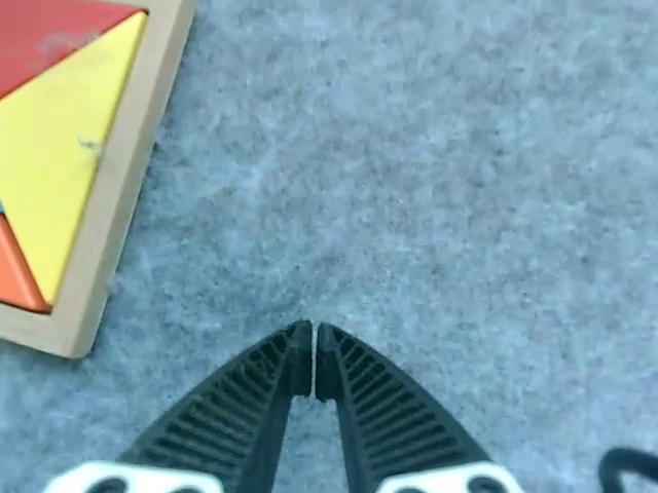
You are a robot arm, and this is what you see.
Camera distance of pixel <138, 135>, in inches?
5.6 in

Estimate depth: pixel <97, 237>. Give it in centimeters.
13.8 cm

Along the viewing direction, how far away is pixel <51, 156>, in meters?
0.142 m

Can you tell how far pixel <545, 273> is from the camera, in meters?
0.130 m

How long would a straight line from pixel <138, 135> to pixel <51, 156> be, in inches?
1.1 in

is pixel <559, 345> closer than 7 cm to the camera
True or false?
false

